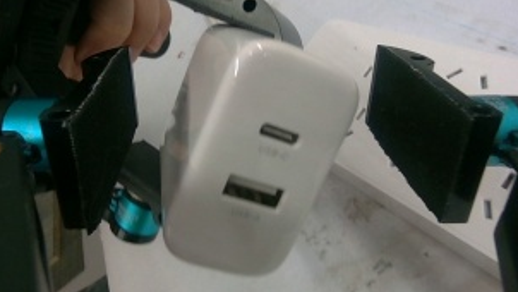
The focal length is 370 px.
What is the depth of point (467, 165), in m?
0.086
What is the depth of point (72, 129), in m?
0.083
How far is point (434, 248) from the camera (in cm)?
17.2
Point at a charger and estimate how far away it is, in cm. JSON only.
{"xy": [254, 152], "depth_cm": 6.0}
